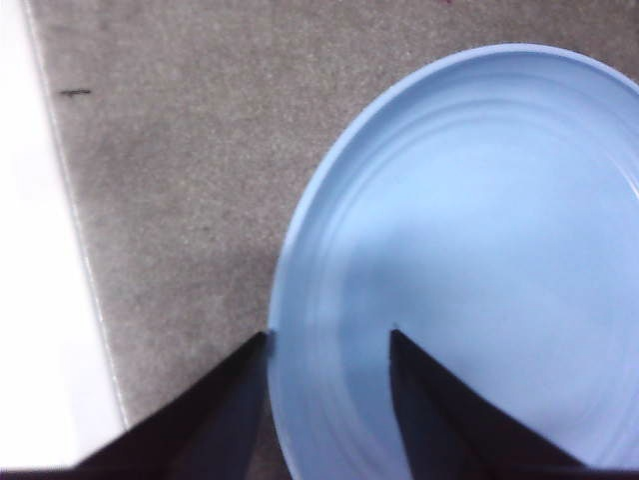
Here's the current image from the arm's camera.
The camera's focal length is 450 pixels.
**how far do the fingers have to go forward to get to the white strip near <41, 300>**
Approximately 1.4 cm

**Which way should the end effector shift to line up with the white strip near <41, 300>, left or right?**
Left

